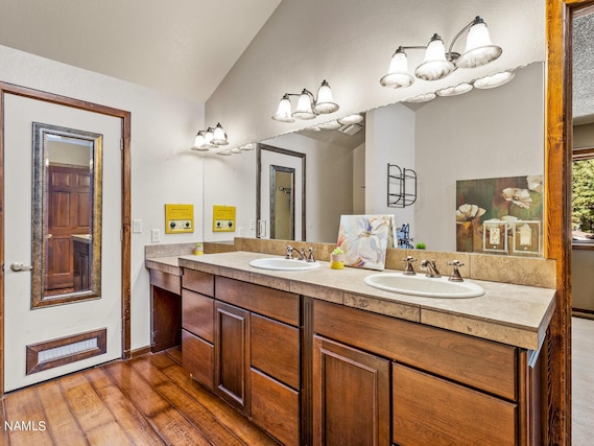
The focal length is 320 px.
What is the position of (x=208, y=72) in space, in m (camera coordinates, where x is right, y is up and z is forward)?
(-0.81, 1.38, 2.92)

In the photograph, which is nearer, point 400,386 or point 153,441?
point 400,386

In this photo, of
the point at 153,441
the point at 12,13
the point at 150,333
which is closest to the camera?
the point at 153,441

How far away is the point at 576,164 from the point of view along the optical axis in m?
3.79

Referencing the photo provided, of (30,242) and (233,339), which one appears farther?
(30,242)

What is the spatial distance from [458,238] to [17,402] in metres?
2.90

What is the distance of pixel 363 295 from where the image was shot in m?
1.25

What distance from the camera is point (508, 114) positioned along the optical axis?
1519mm

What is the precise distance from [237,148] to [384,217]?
5.41ft

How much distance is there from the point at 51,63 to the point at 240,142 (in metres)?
1.46

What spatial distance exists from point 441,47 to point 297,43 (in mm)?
1233

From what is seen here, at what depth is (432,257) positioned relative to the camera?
1.70m

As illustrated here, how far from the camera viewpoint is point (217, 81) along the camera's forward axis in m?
3.05

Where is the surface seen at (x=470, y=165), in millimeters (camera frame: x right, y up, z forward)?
(899, 298, 1653)

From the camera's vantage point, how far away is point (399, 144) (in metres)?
1.89

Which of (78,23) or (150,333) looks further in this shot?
(150,333)

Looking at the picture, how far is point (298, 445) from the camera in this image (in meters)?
1.53

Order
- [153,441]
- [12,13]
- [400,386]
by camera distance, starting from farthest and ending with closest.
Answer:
1. [12,13]
2. [153,441]
3. [400,386]

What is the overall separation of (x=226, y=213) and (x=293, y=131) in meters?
1.10

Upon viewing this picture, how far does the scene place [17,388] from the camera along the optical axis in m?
2.20

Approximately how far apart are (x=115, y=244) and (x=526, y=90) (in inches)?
115

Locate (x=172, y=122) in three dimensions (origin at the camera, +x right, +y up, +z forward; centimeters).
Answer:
(-117, 95, 301)

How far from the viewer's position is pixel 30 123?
2220 mm
